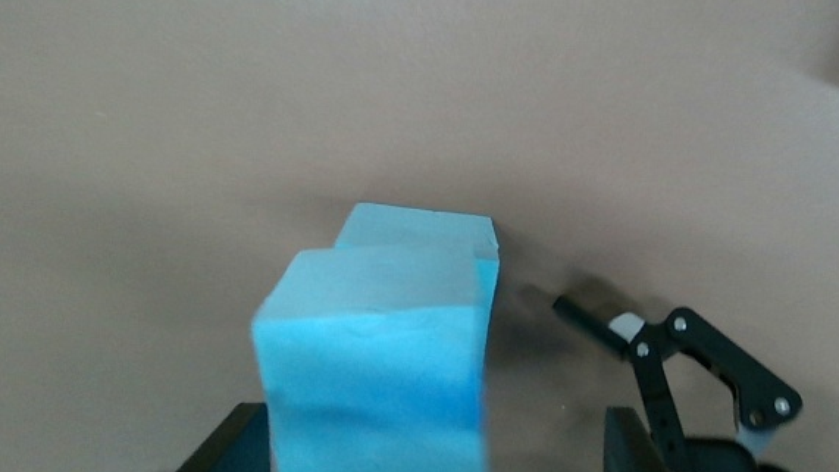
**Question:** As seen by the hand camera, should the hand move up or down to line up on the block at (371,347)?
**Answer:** up

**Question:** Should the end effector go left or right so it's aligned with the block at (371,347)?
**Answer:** left

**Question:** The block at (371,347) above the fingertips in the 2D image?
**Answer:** yes

